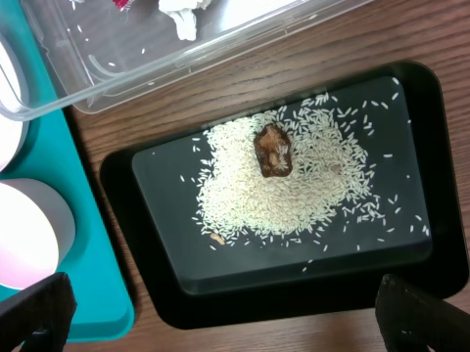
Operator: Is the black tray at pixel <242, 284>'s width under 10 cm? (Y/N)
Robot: N.
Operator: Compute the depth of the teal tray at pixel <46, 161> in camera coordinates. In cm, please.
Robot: About 33.4 cm.
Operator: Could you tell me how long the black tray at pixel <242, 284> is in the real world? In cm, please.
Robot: About 27.5 cm.
